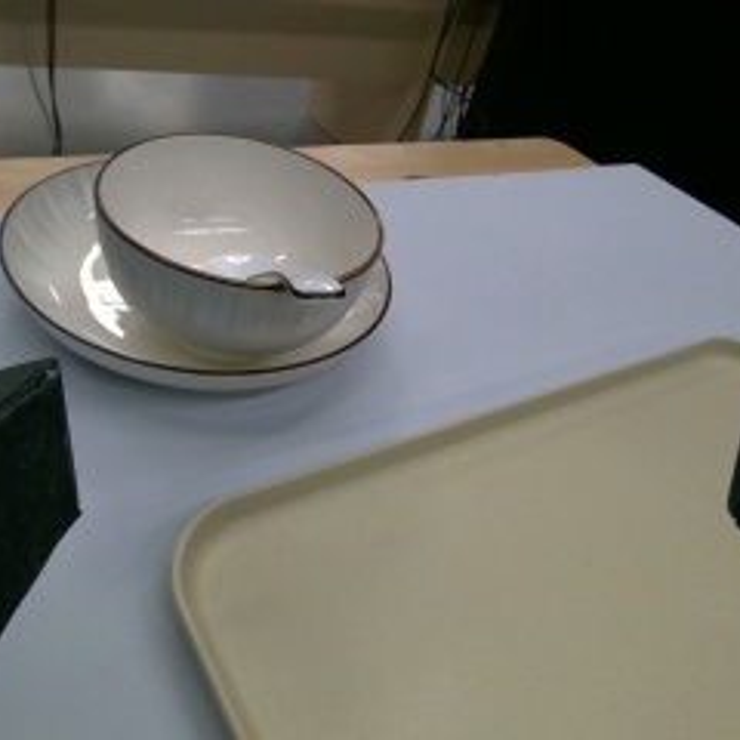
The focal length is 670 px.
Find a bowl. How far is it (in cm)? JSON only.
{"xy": [226, 214], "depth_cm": 31.7}
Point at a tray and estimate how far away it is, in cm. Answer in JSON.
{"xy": [504, 581], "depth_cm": 24.5}
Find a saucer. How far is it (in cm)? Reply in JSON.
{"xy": [47, 251], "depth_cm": 31.2}
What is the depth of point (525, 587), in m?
0.245
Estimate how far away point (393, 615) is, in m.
0.224
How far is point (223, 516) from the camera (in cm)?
22.9
